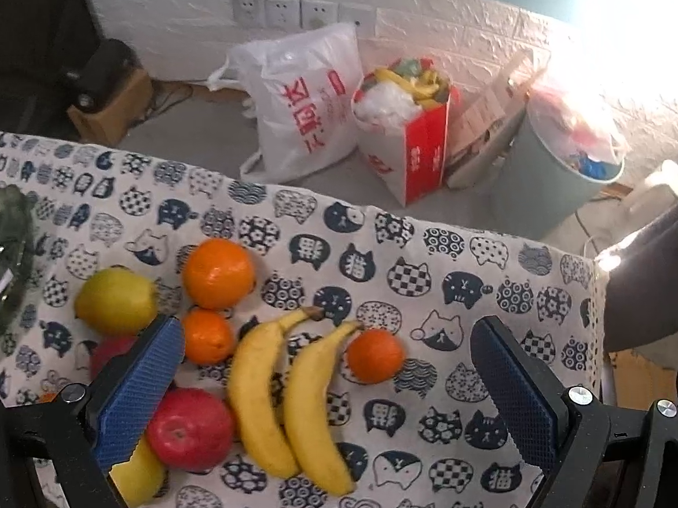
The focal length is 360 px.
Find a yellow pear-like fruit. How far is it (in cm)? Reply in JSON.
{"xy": [116, 302], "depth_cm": 26.2}
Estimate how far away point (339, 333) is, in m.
0.298
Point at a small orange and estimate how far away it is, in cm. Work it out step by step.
Pixel: (376, 354)
Edge pixels: (355, 376), (395, 336)
Size in the image = √((395 - 355)² + (376 - 336)²) = 57 px
Real size ≈ 4.5 cm
Depth = focal length × real size / size in the image = 360 × 4.5 / 57 = 28.4 cm
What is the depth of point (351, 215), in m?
0.339
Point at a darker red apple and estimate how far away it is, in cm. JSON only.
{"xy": [190, 433], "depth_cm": 21.4}
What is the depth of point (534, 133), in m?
0.554
